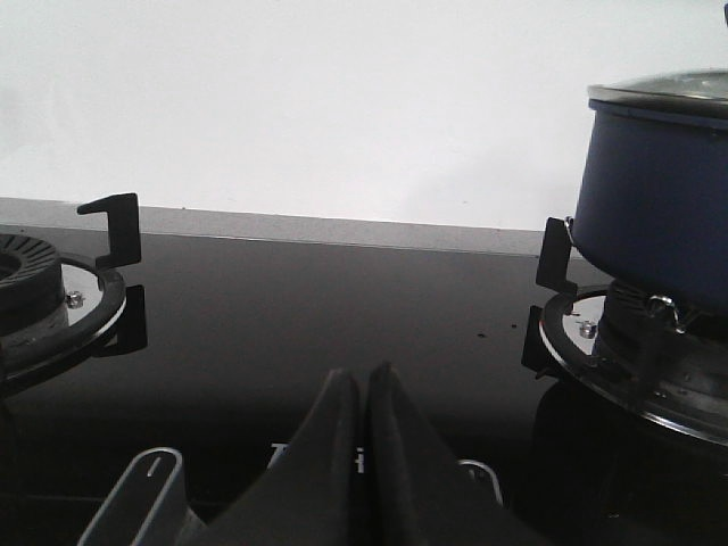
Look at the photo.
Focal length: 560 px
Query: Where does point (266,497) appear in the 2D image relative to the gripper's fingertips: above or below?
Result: below
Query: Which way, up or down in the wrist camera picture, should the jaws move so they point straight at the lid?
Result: up
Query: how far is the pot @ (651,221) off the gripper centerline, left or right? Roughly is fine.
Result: 13 cm right
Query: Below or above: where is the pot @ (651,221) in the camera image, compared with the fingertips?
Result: above
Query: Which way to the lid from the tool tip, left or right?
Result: right
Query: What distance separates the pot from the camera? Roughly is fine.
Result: 26 cm
